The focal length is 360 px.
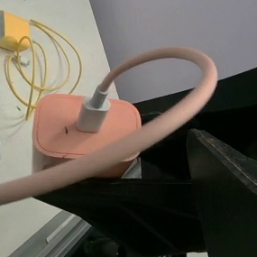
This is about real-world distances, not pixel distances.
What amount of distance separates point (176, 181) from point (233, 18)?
53.8cm

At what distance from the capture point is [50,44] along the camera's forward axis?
531mm

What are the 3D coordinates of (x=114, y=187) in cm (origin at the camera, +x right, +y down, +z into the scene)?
(-0.6, 2.5, 15.3)

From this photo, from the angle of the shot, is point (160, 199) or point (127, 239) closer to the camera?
point (160, 199)

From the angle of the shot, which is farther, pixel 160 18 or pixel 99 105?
pixel 160 18

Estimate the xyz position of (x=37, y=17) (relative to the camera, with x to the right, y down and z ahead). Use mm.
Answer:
(-137, -167, 513)

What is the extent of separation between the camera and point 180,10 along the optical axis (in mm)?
649

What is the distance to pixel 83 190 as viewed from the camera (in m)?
0.151

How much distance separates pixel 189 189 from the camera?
0.155 m

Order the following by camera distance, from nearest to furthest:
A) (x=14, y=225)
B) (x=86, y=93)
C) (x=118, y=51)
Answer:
(x=14, y=225) < (x=86, y=93) < (x=118, y=51)

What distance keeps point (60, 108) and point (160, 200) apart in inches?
2.24

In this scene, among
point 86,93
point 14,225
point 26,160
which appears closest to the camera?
point 14,225

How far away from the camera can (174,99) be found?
17.3 centimetres

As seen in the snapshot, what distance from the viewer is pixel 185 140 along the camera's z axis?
0.197 m

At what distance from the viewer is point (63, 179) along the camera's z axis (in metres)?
0.071

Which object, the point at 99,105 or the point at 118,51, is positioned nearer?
the point at 99,105

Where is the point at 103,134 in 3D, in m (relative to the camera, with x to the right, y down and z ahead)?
(-0.010, 0.002, 0.140)

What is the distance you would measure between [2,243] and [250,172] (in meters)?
0.366

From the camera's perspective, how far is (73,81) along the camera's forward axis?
570 millimetres

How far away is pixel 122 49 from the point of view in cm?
71.5

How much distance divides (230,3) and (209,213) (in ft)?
1.871

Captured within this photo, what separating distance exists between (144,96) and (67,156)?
1.980 ft

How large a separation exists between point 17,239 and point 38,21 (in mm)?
304
